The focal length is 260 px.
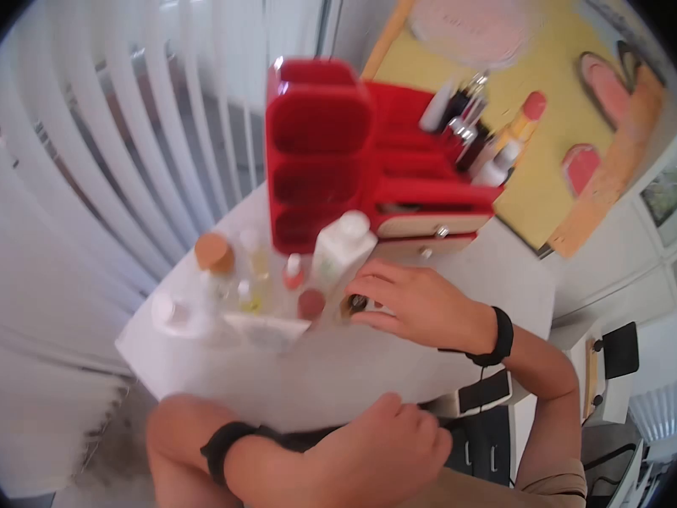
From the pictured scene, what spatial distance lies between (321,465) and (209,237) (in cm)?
30.4

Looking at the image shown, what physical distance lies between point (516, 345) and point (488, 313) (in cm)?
7.0

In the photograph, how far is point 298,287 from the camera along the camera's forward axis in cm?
38.3

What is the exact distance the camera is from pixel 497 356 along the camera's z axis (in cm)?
23.1

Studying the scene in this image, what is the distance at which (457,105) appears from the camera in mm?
313

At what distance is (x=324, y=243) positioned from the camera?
280mm

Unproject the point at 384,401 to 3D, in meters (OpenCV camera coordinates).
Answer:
(0.037, 0.117, 0.180)

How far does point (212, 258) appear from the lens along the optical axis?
31.8cm

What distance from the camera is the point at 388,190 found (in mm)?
322

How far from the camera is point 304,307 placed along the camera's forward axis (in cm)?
29.2

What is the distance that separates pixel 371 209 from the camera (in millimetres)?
322

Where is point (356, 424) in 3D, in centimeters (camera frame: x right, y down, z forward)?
(1.3, 11.5, 14.7)

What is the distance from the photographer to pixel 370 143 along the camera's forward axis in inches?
11.31

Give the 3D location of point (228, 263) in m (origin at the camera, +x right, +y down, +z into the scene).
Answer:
(-0.157, 0.012, 0.347)
